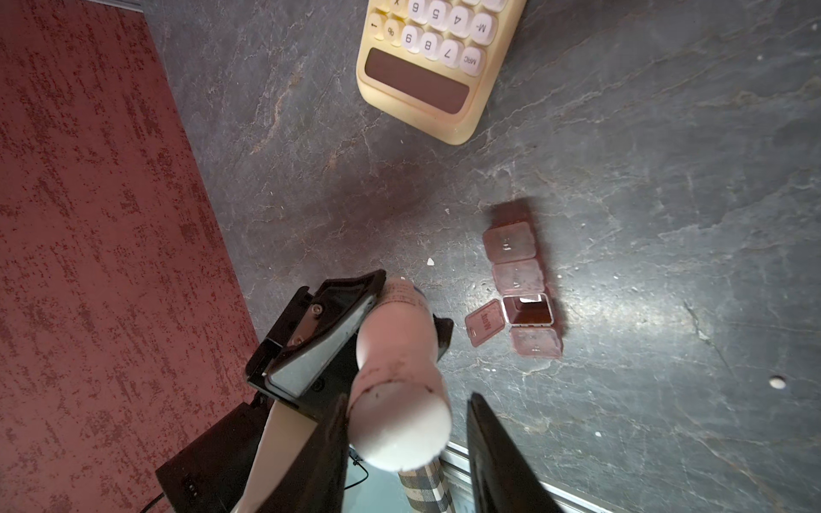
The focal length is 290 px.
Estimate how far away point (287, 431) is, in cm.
16.1
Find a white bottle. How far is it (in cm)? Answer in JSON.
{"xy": [400, 419], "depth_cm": 8.3}
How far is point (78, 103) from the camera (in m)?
0.493
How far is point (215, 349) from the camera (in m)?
0.653
